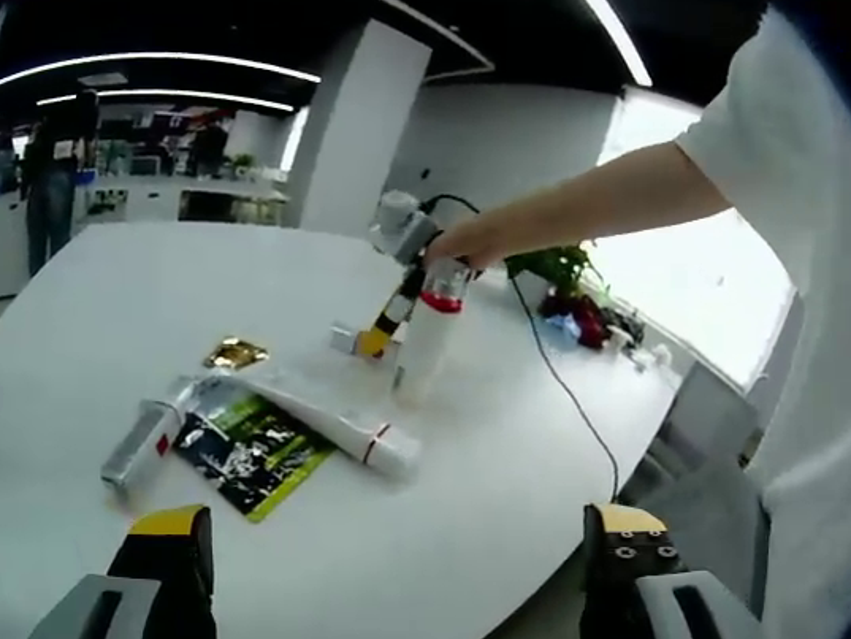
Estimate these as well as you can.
If the small bottle at <441, 300> were shoved sideways into the gold foil packet at <233, 352>, which side of the small bottle at <441, 300> would take the hit, left or right, as the camera sees it? Return JSON.
Answer:
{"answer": "left"}
In a swap of the gold foil packet at <233, 352> and the small bottle at <441, 300>, is the gold foil packet at <233, 352>'s trip across the image toward the left or right? Return JSON.
Answer:
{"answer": "right"}
